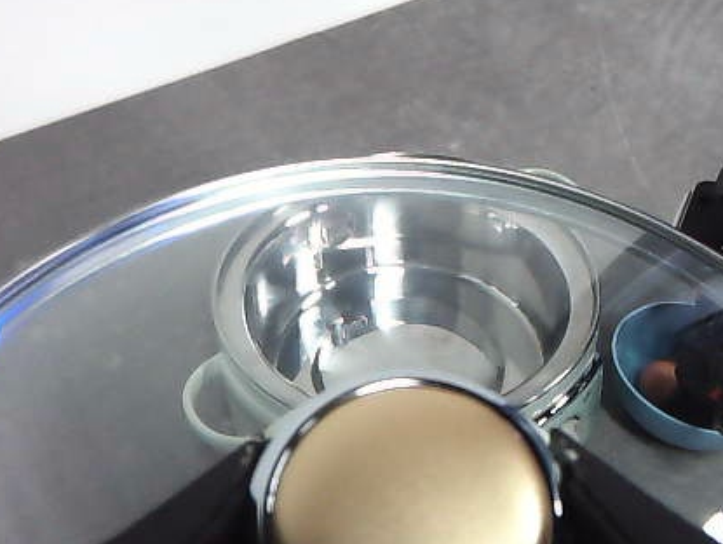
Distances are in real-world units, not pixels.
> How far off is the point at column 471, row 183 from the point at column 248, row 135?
25.4 inches
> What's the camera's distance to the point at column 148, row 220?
7.6 inches
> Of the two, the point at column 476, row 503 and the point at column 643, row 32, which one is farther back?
the point at column 643, row 32
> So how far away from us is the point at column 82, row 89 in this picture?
33.7 inches
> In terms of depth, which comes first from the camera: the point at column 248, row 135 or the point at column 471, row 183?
the point at column 471, row 183
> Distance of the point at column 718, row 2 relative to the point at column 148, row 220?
38.1 inches
